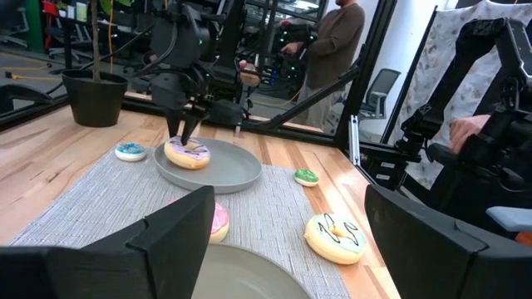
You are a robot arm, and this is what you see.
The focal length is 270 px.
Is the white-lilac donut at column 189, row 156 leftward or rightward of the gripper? Left.
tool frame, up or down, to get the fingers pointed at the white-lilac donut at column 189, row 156 Down.
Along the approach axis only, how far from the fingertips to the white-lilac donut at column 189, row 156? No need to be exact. 33 cm.
